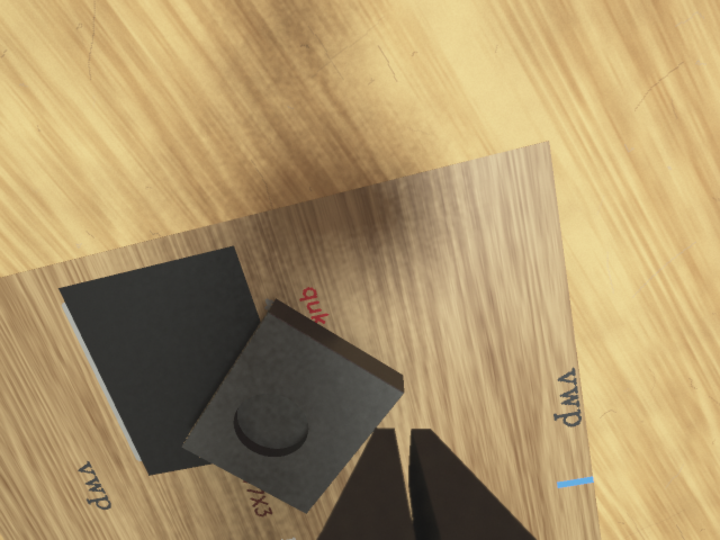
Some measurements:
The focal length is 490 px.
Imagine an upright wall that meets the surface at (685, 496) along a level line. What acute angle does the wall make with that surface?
90°

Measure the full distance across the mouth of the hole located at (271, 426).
4.6 cm

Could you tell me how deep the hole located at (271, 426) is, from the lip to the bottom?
0.8 cm

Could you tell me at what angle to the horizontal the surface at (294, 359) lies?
0°

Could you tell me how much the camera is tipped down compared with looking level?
70°

